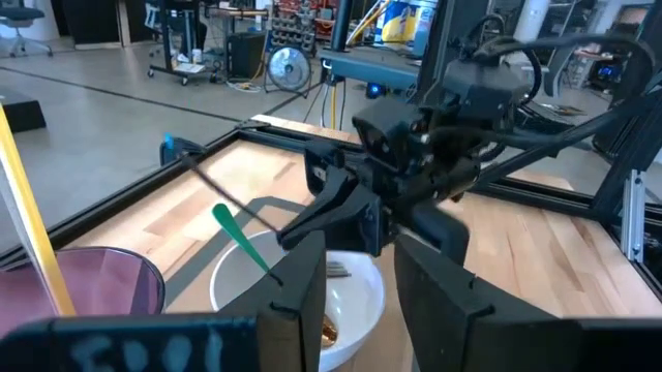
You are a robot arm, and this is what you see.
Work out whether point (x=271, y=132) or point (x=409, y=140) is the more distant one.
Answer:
point (x=271, y=132)
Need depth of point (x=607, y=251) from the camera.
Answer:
522 millimetres
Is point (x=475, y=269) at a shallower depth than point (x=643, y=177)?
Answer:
yes
